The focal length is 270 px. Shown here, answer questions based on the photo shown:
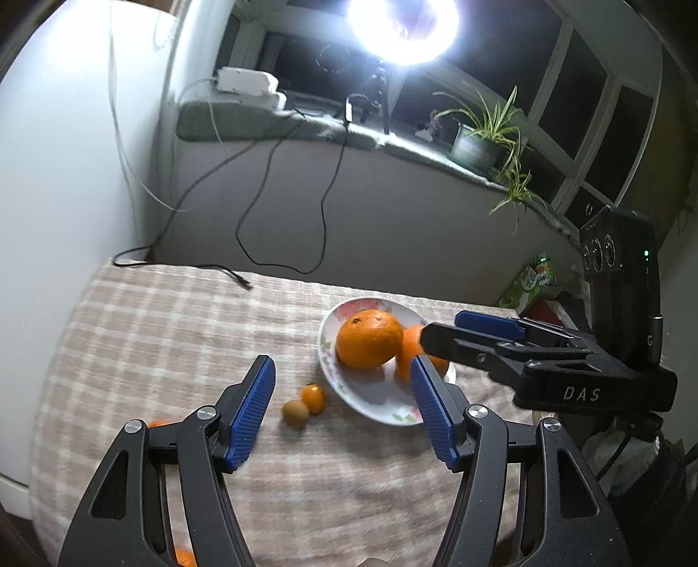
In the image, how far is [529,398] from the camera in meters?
0.086

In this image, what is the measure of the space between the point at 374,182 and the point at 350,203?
0.075 meters

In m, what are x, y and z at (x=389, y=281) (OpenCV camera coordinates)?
(0.138, -0.025, 0.796)

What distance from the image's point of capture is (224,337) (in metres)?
0.283

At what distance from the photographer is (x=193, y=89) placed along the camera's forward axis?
1.220 ft

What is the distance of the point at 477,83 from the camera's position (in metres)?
0.961

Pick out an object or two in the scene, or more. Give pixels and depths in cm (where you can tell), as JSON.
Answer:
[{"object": "green packet", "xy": [534, 279], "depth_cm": 80.5}, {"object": "small brown fruit", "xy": [295, 414], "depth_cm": 23.0}, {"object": "kumquat", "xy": [314, 397], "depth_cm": 25.0}, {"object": "potted plant", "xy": [475, 148], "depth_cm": 58.3}, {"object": "flowered white plate", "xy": [324, 349], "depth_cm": 28.2}, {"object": "bright lamp", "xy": [403, 26]}]

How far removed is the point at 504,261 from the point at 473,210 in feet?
0.940

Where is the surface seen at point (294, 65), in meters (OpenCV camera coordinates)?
(-0.230, -1.039, 0.898)

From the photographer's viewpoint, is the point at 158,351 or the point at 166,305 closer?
the point at 158,351

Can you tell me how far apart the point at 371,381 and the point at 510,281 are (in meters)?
0.873

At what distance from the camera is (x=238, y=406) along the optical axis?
7.9cm

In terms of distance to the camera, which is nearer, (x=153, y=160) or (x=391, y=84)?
(x=153, y=160)

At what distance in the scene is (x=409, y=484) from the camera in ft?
0.700

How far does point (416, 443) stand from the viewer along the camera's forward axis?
10.08 inches

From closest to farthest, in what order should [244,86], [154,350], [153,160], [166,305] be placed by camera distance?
[154,350] → [166,305] → [244,86] → [153,160]

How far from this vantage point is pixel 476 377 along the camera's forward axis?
1.163ft

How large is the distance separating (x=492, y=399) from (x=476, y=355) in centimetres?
29.1
